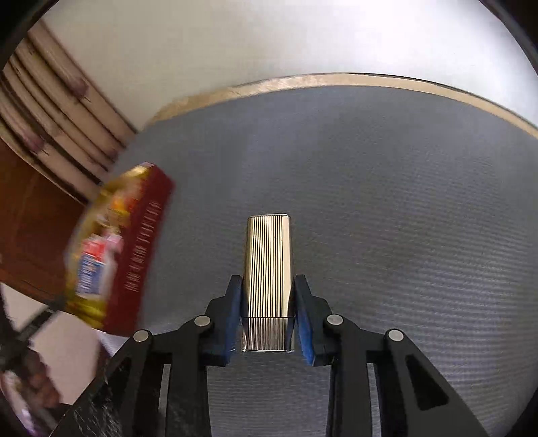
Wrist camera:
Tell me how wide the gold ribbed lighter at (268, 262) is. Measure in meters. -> roughly 0.026 meters
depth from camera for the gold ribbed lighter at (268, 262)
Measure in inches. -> It's 4.3 inches away.
